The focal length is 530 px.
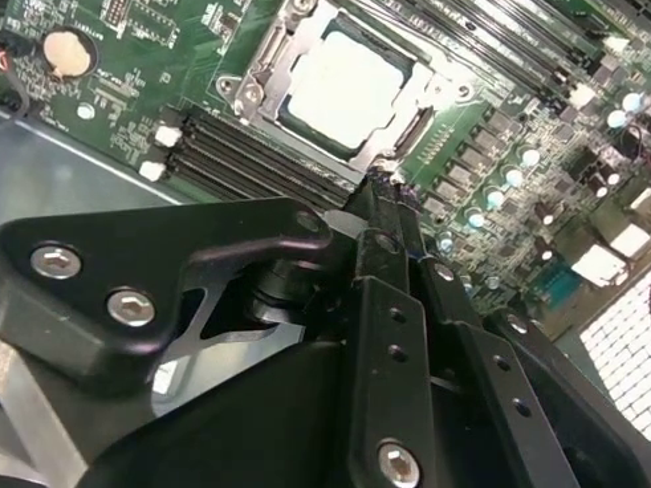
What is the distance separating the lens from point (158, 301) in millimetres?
74

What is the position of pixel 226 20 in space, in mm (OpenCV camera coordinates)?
(-43, -97, 227)

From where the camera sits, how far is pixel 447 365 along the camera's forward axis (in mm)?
98

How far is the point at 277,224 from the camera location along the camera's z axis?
0.104m

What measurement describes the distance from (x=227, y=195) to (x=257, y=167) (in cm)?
2.3

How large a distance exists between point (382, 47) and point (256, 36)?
0.055 metres

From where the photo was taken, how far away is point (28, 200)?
0.218 metres

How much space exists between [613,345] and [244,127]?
0.667ft

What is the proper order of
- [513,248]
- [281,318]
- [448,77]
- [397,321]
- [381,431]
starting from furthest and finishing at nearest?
[513,248]
[448,77]
[281,318]
[397,321]
[381,431]

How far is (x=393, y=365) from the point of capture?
79 mm

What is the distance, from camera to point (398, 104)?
235mm

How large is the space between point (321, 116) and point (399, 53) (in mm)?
44

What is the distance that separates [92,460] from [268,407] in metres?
0.022

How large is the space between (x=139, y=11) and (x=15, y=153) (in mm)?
83

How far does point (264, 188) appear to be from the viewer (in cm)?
26.7

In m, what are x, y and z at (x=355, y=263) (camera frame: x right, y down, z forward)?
(0.007, 0.004, 0.111)

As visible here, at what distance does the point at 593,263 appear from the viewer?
25.0 cm

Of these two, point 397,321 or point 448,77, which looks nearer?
point 397,321

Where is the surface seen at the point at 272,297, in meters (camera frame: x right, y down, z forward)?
(-0.011, 0.011, 0.109)

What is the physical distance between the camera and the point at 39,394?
0.220 ft

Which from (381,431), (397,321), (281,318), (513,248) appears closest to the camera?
(381,431)

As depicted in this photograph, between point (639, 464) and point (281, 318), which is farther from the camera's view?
point (281, 318)

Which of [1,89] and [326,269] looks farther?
[1,89]
